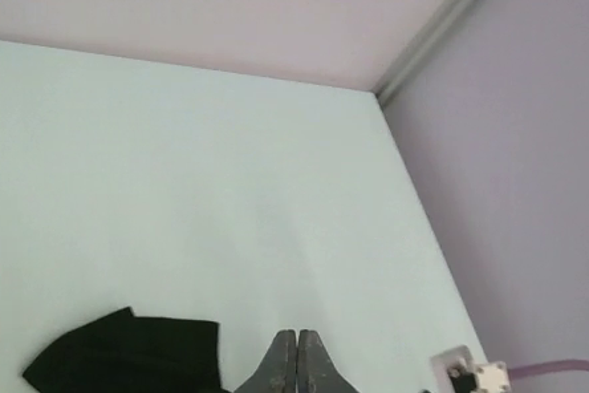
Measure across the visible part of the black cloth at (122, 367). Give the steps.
Physical size: about 17.0 cm
Edges: (28, 367), (218, 367)
Size in pixels = 218 - 28 = 190 px
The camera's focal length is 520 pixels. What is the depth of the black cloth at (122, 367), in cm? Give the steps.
Depth = focal length * physical size / size in pixels = 520 * 17.0 / 190 = 46.5 cm
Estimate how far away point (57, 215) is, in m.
0.52
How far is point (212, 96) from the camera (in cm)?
69.5
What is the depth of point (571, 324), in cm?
66.4
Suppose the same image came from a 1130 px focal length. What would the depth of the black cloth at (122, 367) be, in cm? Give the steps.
Depth = focal length * physical size / size in pixels = 1130 * 17.0 / 190 = 101.1 cm
